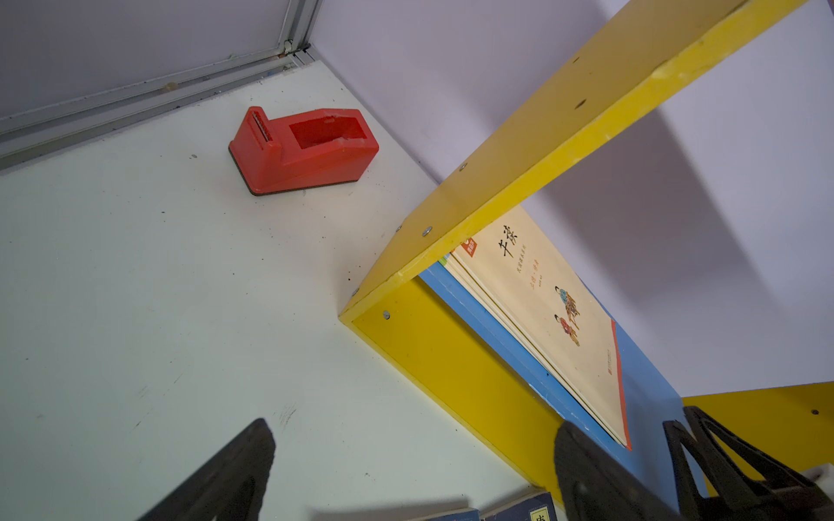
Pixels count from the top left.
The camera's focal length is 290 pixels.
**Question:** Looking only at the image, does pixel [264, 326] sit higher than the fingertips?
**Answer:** yes

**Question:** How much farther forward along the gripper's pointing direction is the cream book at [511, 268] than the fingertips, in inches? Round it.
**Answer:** 8 inches

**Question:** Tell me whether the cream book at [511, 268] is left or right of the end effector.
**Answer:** right

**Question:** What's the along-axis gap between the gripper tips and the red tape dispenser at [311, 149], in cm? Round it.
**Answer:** 27 centimetres

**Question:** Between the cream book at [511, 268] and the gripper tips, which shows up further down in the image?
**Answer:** the gripper tips

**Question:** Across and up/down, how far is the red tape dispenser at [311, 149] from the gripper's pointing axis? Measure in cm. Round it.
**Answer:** left by 11 centimetres, up by 5 centimetres

